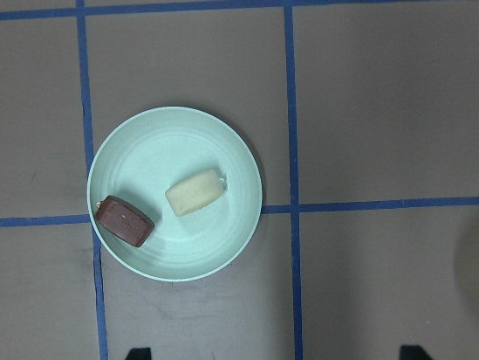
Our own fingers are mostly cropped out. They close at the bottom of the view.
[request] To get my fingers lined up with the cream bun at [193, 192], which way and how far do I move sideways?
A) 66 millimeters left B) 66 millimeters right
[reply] A)
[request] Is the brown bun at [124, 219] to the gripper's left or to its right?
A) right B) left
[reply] B)
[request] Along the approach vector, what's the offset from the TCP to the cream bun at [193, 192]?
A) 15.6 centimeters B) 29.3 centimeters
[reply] B)
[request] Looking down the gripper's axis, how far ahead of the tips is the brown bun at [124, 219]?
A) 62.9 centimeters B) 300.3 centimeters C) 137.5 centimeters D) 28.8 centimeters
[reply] D)
